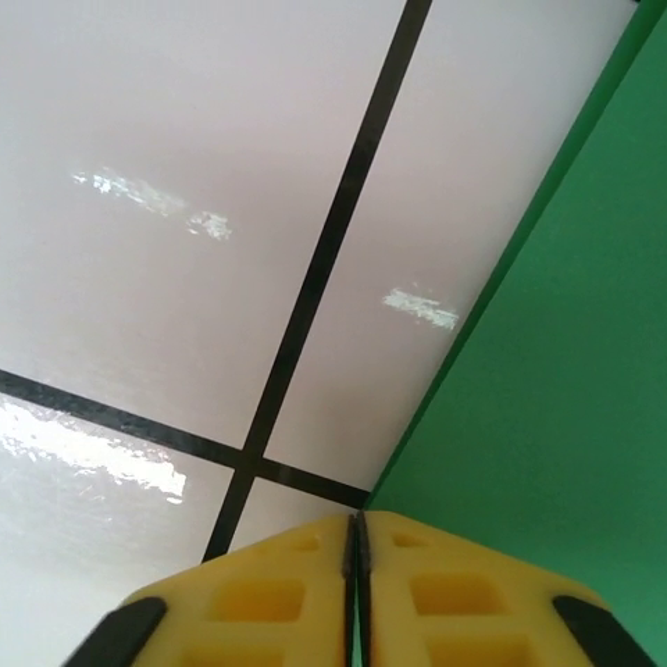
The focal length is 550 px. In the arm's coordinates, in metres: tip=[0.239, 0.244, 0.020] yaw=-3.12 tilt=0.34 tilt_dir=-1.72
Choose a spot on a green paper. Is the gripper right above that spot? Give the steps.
Green paper: at (600, 431)
Where the gripper would land: (354, 516)
Error right in the picture: about 0.046 m
Error up in the picture: about 0.015 m
Picture right, in the arm's axes = (cos(yaw), sin(yaw)) = (cos(-3.12), sin(-3.12)) = (-1.000, -0.022)
Picture up, in the arm's axes = (-sin(yaw), cos(yaw)) = (0.022, -1.000)
Move = error right * picture right + error up * picture up = 0.046 * (-1.000, -0.022) + 0.015 * (0.022, -1.000) = (-0.046, -0.016) m
New position = tip + move = (0.239, 0.244) + (-0.046, -0.016) = (0.193, 0.228) m
Length of the move = sqrt((-0.046)^2 + (-0.016)^2) = 0.049 m
Lined up (within 0.02 m)? 0.049 >= 0.02, so no
